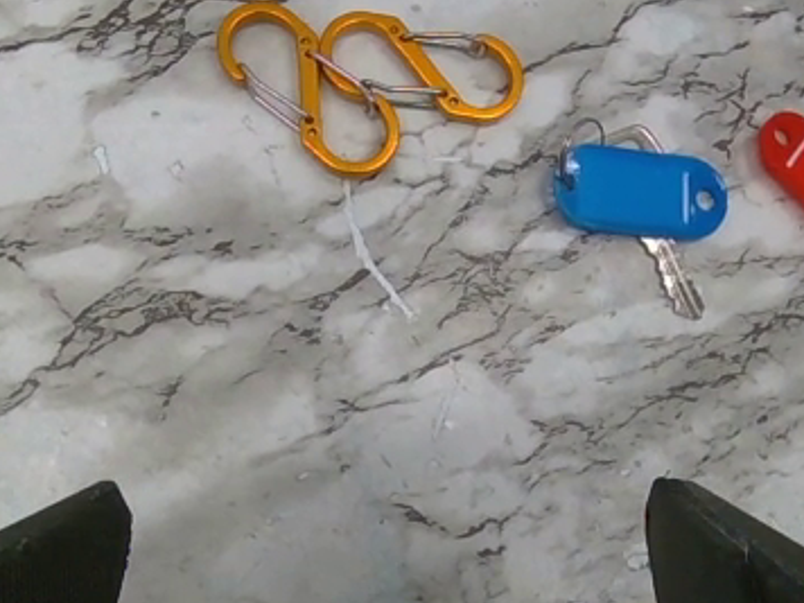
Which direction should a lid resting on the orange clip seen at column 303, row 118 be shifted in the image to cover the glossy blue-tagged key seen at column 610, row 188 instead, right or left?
Right.
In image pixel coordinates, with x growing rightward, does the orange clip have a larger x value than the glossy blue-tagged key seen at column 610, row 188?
No.
